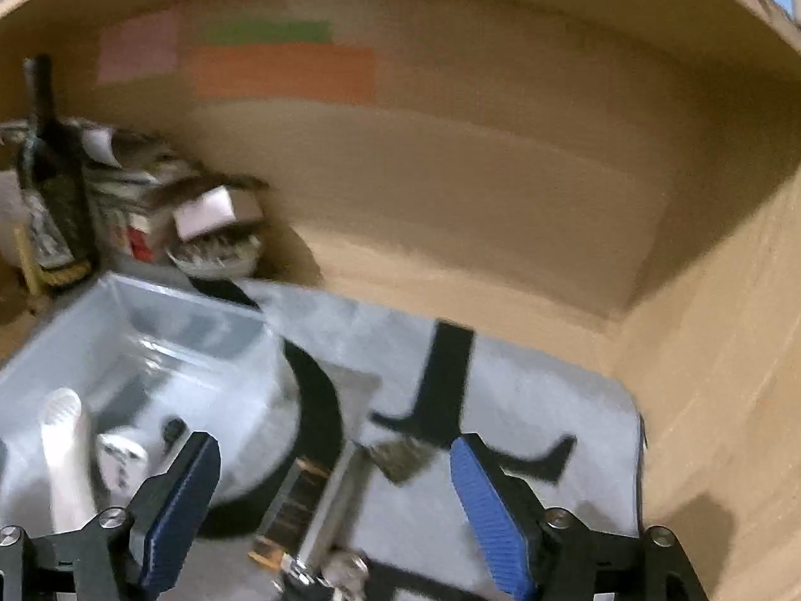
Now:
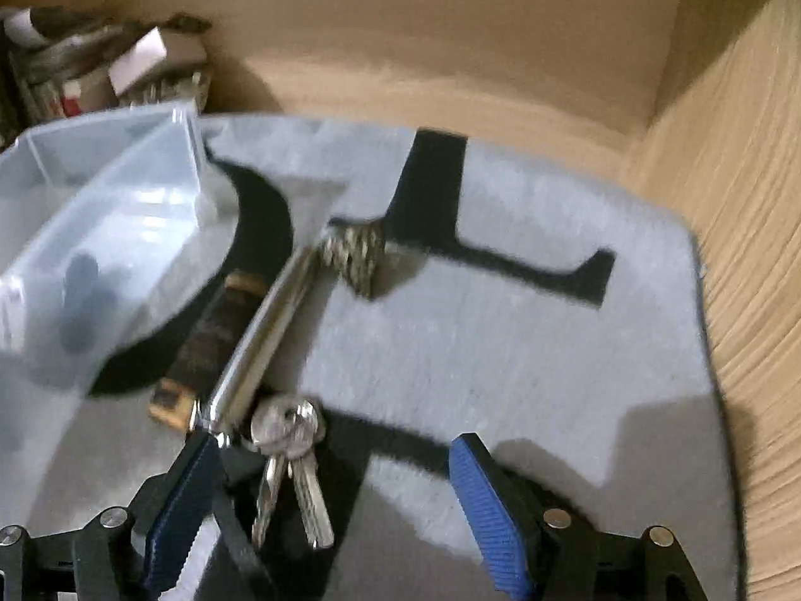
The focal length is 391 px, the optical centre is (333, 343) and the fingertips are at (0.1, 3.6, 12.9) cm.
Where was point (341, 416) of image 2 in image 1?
[379, 565]
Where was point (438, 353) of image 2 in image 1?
[444, 524]
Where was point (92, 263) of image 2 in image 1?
[183, 425]
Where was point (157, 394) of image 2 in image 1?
[255, 545]
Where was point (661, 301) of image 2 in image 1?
[606, 475]
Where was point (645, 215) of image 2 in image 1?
[605, 399]
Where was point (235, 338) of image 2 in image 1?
[310, 508]
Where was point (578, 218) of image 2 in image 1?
[552, 406]
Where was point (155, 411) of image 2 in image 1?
[254, 556]
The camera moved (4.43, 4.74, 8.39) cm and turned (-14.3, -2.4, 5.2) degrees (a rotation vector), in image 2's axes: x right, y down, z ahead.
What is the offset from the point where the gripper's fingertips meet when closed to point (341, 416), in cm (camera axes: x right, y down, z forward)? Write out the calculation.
Same point in image 1: (379, 565)
Lens distortion: too large to triangulate
Depth ≈ 15.0 cm
Right of the camera = (x - centre x) · depth / focal length = (341 - 333) · 15.0 / 391 = 0.3 cm
Down from the camera = (y - centre y) · depth / focal length = (416 - 343) · 15.0 / 391 = 2.8 cm
From the fingertips = (right, down, depth) - fingertips = (0.3, 2.8, 15.0) - (0.1, 3.6, 12.9) = (0.2, -0.8, 2.1) cm
Would the fingertips close on that exact spot? no
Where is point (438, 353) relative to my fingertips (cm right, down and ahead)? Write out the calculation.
Same point in image 1: (444, 524)
Lens distortion: too large to triangulate
Depth ≈ 16.6 cm
Right of the camera = (x - centre x) · depth / focal length = (438 - 333) · 16.6 / 391 = 4.5 cm
Down from the camera = (y - centre y) · depth / focal length = (353 - 343) · 16.6 / 391 = 0.4 cm
From the fingertips = (right, down, depth) - fingertips = (4.5, 0.4, 16.6) - (0.1, 3.6, 12.9) = (4.4, -3.2, 3.7) cm
Would the fingertips close on that exact spot? no
